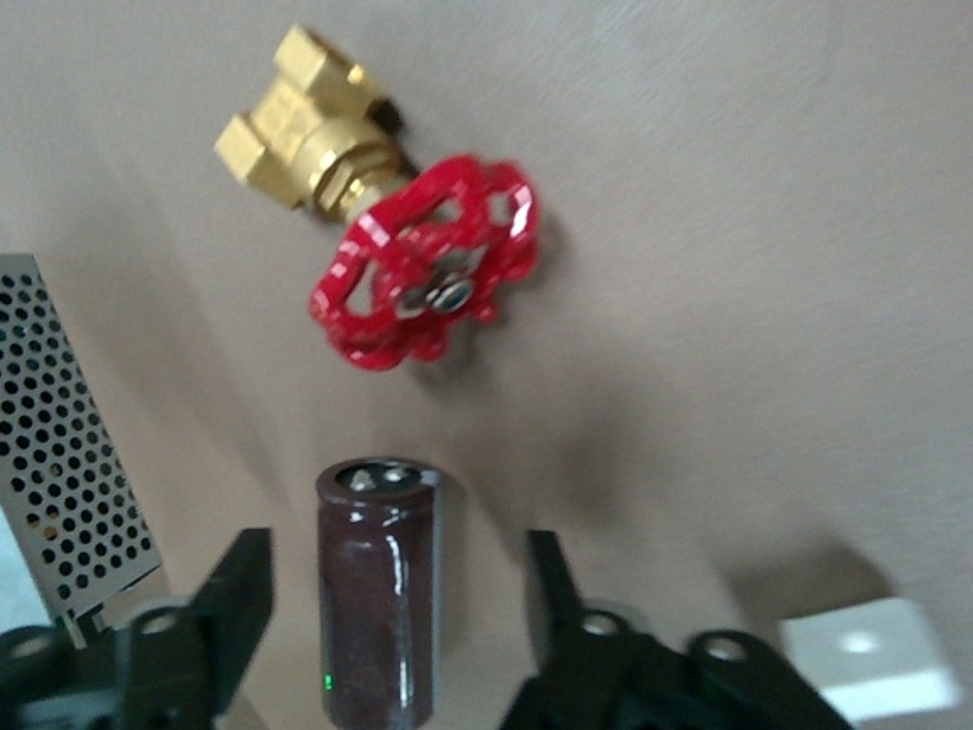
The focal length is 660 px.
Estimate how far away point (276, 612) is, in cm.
19.3
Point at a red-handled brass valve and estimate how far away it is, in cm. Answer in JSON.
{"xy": [401, 234], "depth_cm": 11.3}
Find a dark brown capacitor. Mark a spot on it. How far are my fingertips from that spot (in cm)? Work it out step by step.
Where the fingertips would meet: at (396, 582), depth ≈ 16.4 cm
Dark brown capacitor: at (379, 590), depth ≈ 14.0 cm
Forward = object depth - fingertip depth = 14.0 - 16.4 = -2.4 cm
Right of the fingertips ≈ -0.2 cm
Down from the fingertips ≈ -0.7 cm
Distance = √(forward² + right² + down²) = √((-2.4)² + (-0.2)² + (-0.7)²) = 2.5 cm
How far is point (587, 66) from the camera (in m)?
0.14
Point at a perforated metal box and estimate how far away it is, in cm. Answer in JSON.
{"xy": [10, 431], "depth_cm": 18.1}
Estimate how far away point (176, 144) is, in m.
0.18
